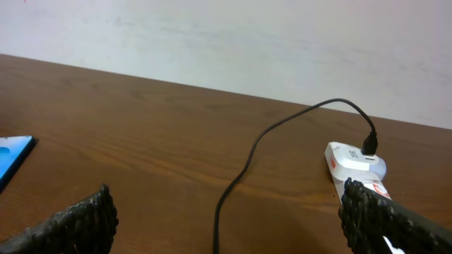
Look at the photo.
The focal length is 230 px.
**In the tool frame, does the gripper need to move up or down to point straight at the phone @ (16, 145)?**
Down

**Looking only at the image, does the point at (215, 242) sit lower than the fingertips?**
Yes

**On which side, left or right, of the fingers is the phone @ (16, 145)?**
Left!

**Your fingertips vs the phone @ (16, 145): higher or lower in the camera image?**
Lower

